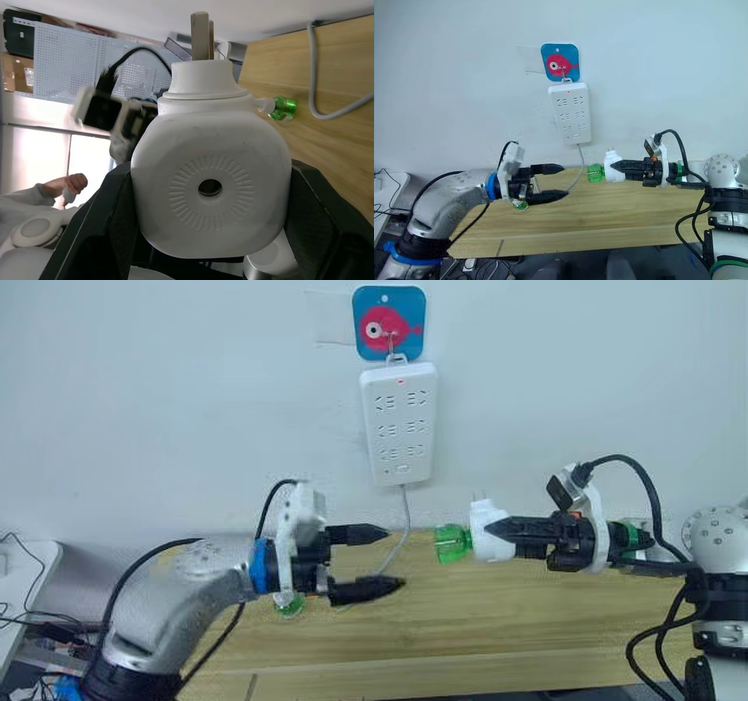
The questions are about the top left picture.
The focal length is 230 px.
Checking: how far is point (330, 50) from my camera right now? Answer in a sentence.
That's 14.1 inches.
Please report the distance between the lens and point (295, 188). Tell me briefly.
3.1 inches.
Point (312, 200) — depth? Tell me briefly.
2.7 inches or so.
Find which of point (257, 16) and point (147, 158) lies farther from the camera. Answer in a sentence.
Point (257, 16) is the more distant one.
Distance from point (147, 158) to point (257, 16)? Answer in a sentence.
I get 20.2 inches.
